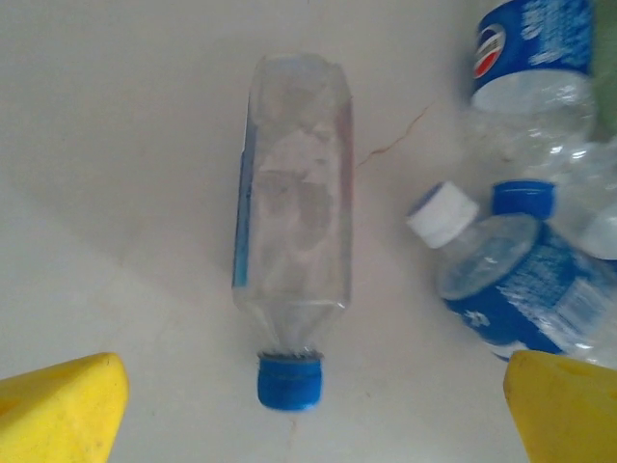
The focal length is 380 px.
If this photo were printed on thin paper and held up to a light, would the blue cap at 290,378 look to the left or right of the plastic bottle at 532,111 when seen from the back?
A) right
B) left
A

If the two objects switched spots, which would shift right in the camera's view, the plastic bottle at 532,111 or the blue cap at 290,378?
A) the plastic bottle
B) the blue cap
B

